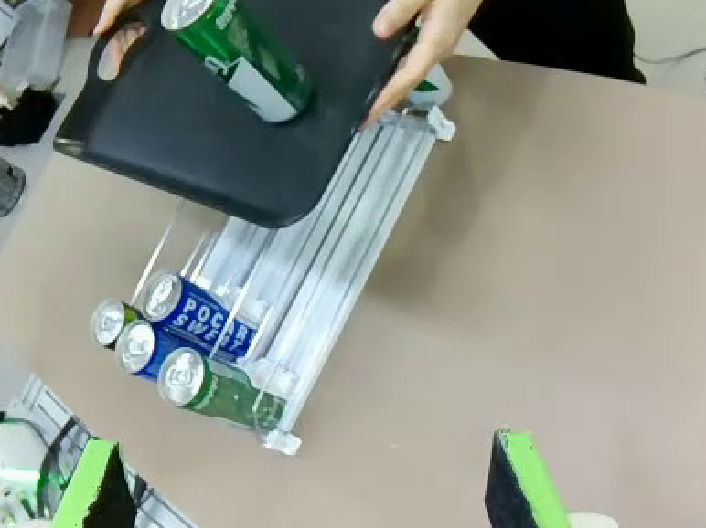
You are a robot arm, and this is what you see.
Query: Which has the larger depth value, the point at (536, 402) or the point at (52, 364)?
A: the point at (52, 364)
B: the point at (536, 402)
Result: A
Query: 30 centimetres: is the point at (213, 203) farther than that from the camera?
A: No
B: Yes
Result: B
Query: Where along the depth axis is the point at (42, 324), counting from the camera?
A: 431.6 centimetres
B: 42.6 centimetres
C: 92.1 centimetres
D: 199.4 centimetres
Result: C
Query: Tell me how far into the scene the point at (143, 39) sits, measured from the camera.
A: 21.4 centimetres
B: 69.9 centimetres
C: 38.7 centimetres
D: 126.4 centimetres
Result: B
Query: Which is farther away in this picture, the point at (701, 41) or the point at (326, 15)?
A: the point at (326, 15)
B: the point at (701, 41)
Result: B
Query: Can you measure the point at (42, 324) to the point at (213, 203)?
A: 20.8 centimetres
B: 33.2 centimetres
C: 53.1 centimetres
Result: C
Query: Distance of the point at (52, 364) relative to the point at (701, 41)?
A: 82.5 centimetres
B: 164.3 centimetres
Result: B
